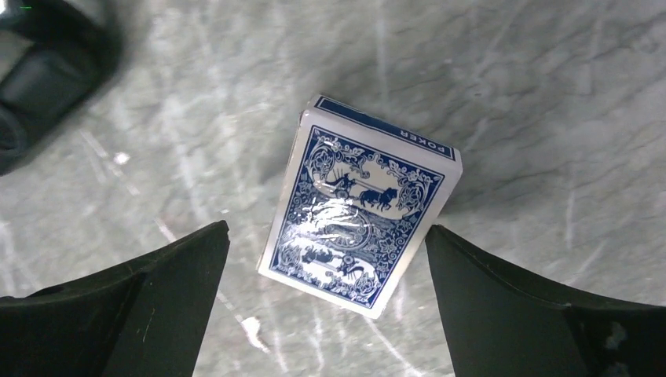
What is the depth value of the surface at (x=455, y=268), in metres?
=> 0.112 m.
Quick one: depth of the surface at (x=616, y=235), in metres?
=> 0.149 m.
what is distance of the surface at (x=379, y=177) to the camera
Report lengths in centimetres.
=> 12.9 cm.
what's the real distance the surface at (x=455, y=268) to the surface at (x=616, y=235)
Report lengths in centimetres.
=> 9.2 cm.
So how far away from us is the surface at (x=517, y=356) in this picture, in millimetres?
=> 73 mm.
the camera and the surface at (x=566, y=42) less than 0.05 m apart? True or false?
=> False.
